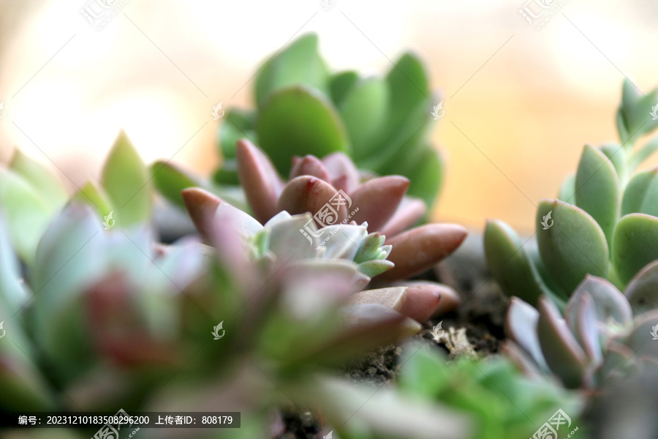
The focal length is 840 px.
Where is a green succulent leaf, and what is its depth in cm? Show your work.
Location: (598, 189)
Endpoints: (588, 145), (609, 244)
Apparent size = sqrt((609 - 588)^2 + (244 - 145)^2) = 101 px
True size: about 2.2 cm
Depth = focal length * true size / apparent size = 840 * 2.2 / 101 = 18.3 cm
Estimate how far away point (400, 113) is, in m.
0.237
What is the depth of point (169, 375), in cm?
13.0
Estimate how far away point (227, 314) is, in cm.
12.8
